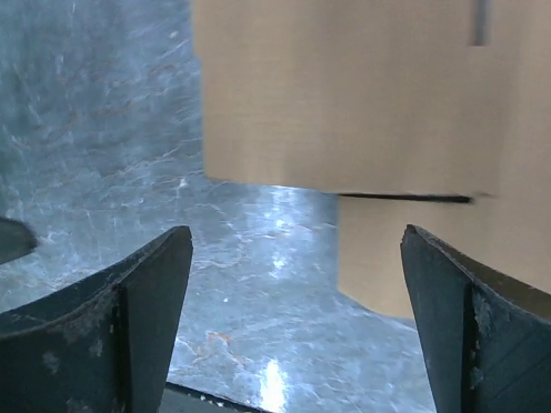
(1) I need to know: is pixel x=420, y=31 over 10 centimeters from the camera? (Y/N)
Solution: Y
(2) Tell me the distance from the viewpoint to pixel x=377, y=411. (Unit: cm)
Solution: 22.2 centimeters
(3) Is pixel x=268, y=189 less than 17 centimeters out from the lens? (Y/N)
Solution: N
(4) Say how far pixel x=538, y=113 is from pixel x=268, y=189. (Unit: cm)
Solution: 12.1 centimeters
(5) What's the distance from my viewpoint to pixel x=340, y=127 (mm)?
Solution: 192 millimeters
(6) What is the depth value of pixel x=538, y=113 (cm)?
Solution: 16.3 centimeters
